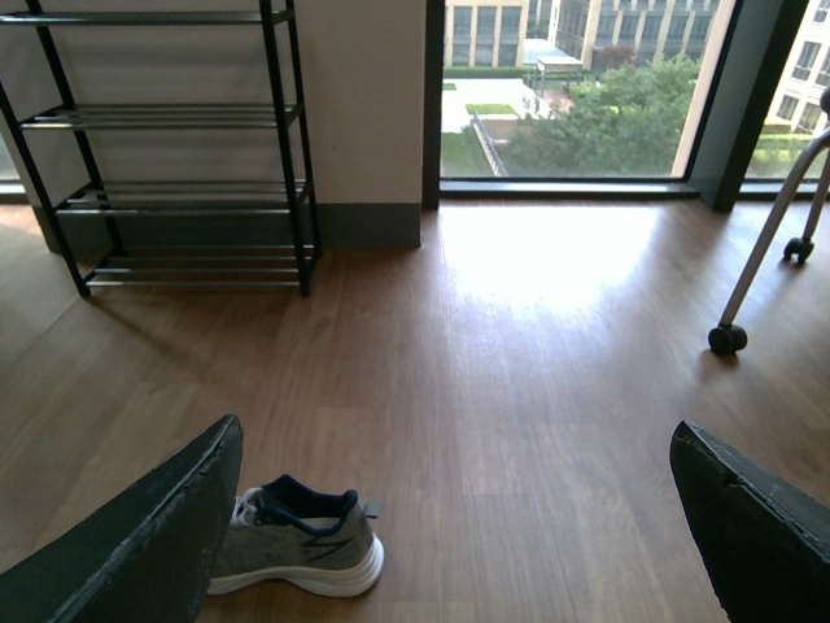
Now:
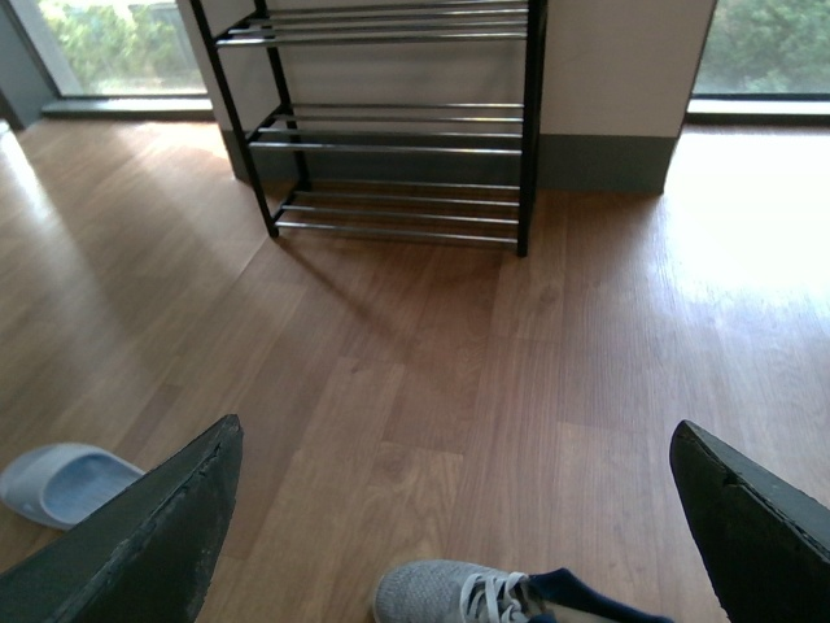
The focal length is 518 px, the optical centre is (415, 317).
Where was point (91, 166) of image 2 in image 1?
out of view
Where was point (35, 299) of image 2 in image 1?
out of view
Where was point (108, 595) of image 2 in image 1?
on the gripper
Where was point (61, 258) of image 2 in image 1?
out of view
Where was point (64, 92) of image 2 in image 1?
out of view
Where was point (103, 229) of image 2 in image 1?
out of view
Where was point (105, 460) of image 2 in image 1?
out of view
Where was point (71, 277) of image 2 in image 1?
out of view
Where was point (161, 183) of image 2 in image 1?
out of view
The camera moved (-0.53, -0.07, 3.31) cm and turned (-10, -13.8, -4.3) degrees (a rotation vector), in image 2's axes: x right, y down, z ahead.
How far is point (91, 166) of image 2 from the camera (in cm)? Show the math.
In image 1: out of view, so can't triangulate
Depth ~ 146.3 cm
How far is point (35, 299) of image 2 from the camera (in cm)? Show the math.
In image 1: out of view, so can't triangulate
Depth ~ 98.8 cm
